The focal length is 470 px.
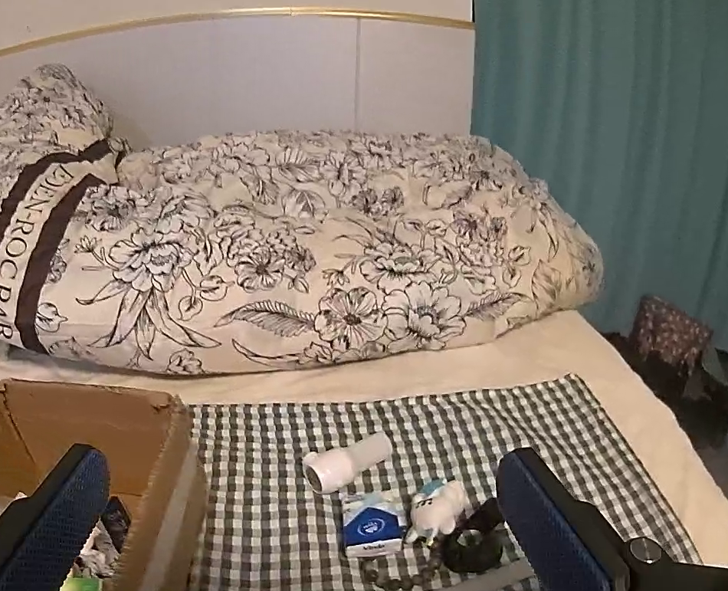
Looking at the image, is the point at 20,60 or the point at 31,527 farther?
the point at 20,60

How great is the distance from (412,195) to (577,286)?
1.138ft

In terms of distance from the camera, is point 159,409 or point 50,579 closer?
point 50,579

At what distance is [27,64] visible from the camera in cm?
102.8

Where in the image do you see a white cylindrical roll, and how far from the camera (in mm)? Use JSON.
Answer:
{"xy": [347, 463], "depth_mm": 475}

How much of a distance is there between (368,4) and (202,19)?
0.452 meters

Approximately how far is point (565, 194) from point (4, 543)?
1.650 m

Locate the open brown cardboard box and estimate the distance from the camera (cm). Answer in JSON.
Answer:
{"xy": [147, 531], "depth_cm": 26.0}

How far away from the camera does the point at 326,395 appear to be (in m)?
0.623

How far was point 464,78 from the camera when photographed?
4.066 feet

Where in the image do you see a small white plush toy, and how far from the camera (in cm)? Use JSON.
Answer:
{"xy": [439, 507], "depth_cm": 41.0}

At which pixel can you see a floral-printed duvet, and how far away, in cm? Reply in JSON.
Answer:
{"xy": [290, 251], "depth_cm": 67.9}

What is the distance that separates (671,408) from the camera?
4.920 feet

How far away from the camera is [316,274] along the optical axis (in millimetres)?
671

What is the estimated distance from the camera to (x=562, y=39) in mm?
1239

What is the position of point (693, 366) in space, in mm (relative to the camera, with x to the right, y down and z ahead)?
(1438, 278, 1665)

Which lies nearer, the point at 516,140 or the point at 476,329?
the point at 476,329

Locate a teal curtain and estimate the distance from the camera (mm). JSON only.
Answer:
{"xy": [665, 97], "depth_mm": 1344}

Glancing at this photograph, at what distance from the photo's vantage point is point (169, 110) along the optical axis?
1.174m

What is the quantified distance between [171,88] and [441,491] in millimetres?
1214

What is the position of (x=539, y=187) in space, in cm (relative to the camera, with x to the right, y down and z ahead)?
(36.8, -22.3, 91.7)

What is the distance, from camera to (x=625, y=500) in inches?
17.42

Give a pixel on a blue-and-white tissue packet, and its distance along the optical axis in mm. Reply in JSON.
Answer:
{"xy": [372, 526], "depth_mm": 406}
